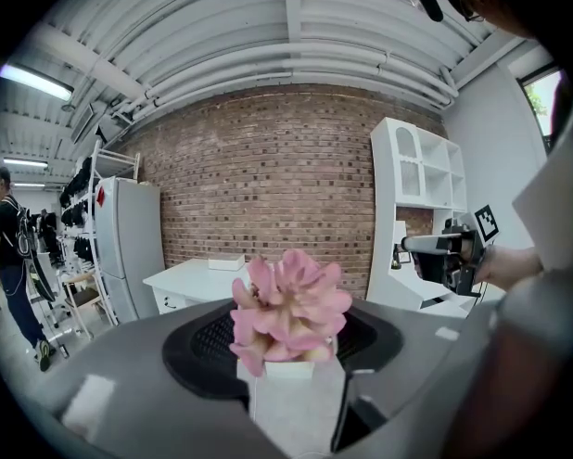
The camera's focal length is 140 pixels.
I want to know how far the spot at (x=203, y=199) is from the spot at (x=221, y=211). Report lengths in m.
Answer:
0.232 meters
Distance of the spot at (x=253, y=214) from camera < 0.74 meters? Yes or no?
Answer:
no
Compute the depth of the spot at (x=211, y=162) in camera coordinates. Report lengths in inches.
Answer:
46.9 inches
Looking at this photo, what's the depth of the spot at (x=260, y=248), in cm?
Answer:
123.5 centimeters
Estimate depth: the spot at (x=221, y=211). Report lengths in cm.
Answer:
122.8 centimeters
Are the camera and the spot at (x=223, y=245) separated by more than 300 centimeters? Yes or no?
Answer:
no
